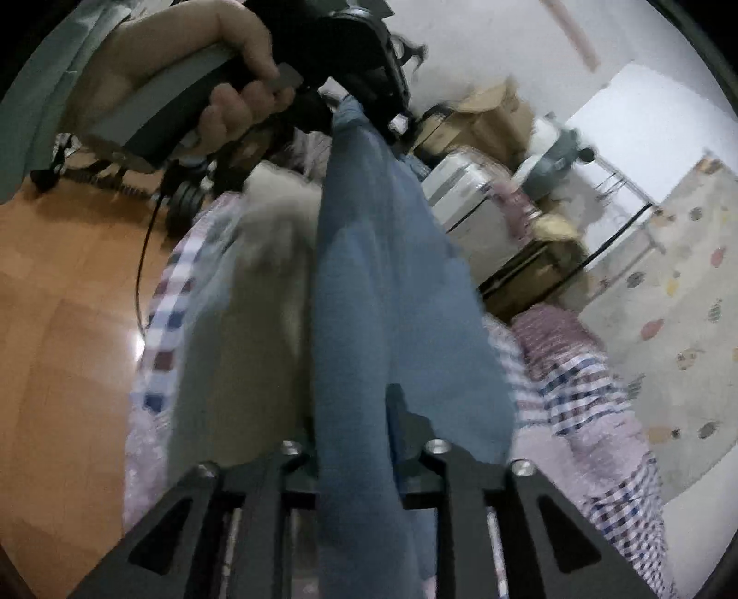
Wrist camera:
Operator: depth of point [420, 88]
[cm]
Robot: 108.5 centimeters
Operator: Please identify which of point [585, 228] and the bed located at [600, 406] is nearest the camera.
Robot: the bed located at [600, 406]
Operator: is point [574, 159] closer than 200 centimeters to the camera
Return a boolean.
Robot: true
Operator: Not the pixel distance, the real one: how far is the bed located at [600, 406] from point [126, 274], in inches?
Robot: 60.0 inches
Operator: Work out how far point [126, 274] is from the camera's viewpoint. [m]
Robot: 0.668 meters
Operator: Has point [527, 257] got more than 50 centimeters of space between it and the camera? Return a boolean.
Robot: true
